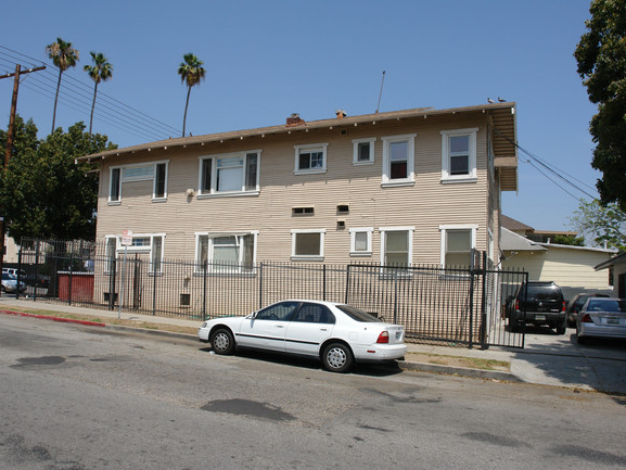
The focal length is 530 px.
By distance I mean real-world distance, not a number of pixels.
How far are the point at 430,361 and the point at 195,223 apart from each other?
39.6 feet

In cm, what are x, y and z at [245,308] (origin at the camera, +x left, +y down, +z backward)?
(249, 273, -1942)

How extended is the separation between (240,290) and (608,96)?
43.3ft

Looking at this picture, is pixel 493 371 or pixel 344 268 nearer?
pixel 493 371

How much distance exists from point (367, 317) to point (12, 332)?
30.1 feet

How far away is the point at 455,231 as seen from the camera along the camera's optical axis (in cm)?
1643

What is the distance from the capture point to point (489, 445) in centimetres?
605

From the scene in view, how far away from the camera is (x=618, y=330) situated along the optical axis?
14.9 metres

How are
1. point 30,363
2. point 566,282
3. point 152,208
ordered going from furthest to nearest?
point 566,282
point 152,208
point 30,363

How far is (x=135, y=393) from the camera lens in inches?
300

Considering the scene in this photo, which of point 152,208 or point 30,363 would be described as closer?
point 30,363

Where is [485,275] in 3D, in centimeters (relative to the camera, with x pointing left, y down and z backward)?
(-448, 104, -1383)

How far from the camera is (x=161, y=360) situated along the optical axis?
10458 mm

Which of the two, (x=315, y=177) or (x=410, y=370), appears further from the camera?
(x=315, y=177)

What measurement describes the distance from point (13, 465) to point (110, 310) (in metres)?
16.4

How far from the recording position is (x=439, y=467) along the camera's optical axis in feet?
17.1

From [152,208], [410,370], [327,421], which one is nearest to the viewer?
[327,421]

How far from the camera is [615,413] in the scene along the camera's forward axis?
26.8 ft

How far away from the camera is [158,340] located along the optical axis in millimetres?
14007

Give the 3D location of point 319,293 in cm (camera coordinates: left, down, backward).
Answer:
(-22, 199, -1787)

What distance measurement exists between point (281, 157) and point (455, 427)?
14.0 metres

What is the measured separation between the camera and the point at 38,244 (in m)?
22.0

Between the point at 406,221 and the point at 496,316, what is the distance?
5665 millimetres
